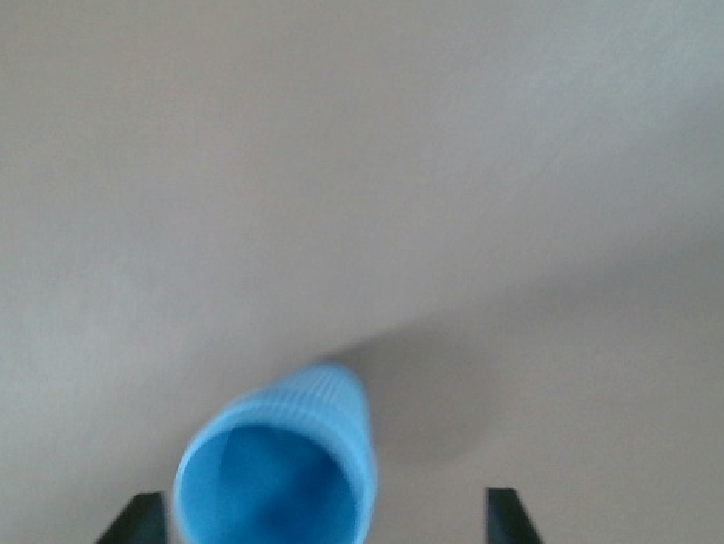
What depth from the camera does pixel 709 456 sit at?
34.5 centimetres

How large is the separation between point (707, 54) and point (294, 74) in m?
0.230

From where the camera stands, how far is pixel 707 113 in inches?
12.92

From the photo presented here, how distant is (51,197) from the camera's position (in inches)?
14.50

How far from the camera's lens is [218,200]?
35.8 cm

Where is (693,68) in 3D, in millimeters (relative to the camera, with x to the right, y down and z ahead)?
(182, -112, 327)

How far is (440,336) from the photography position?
355mm

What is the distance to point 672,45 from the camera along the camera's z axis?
0.327m

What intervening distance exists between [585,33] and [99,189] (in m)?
0.297

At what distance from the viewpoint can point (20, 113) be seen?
36.5 centimetres

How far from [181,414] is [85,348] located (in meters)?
0.074

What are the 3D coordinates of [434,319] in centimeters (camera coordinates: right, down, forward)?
(4.3, 2.8, 35.5)

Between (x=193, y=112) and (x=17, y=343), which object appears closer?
(x=193, y=112)

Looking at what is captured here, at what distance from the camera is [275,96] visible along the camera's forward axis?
1.153ft

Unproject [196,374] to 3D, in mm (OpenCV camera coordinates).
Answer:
(-103, 64, 370)

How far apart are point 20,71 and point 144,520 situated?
12.93 inches

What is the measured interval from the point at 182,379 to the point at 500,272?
0.672 feet

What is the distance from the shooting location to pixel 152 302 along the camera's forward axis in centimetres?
36.8

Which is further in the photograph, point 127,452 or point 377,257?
point 127,452

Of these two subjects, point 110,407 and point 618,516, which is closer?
point 618,516

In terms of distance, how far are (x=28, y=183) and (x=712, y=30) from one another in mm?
406
